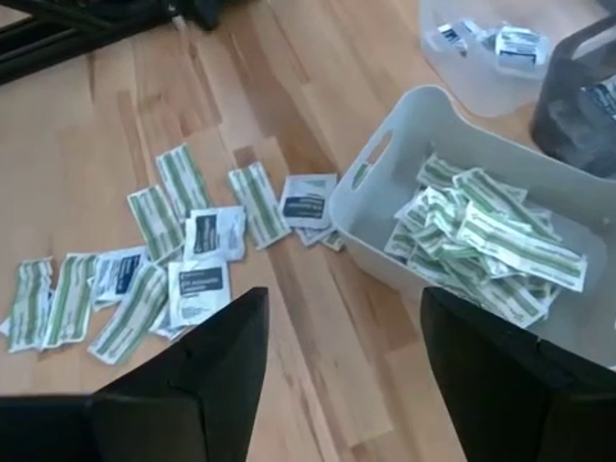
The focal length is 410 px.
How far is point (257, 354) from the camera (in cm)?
8.9
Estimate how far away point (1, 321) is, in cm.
37.2
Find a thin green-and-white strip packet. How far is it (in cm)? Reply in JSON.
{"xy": [68, 318], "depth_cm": 36.1}
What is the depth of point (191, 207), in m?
0.393
